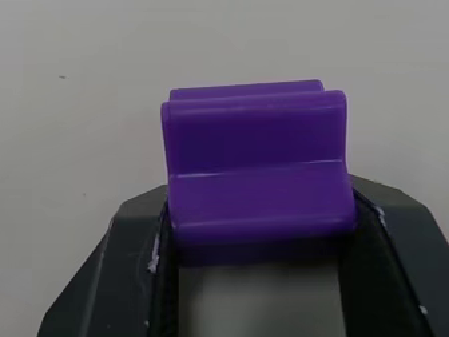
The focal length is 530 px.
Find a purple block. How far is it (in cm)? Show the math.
Position in the image: (258, 175)
Edge pixels: (169, 178), (345, 164)
Size in pixels = sqrt((345 - 169)^2 + (178 - 164)^2) = 177 px
Physical size: about 2.9 cm
Depth = focal length * physical size / size in pixels = 530 * 2.9 / 177 = 8.7 cm
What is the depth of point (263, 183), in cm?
8.4
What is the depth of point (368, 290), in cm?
7.5
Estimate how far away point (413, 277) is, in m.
0.064
